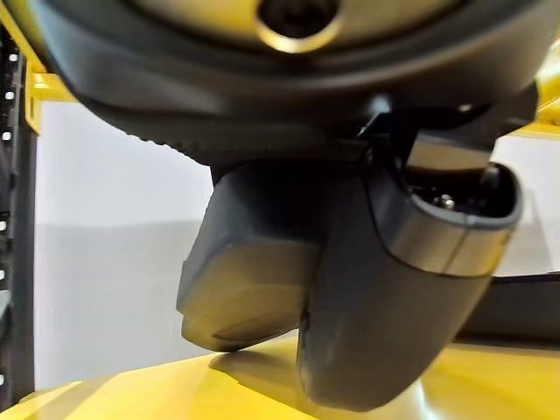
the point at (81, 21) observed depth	1.8 inches
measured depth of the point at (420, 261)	2.2 inches
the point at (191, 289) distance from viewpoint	4.2 inches
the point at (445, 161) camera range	2.2 inches
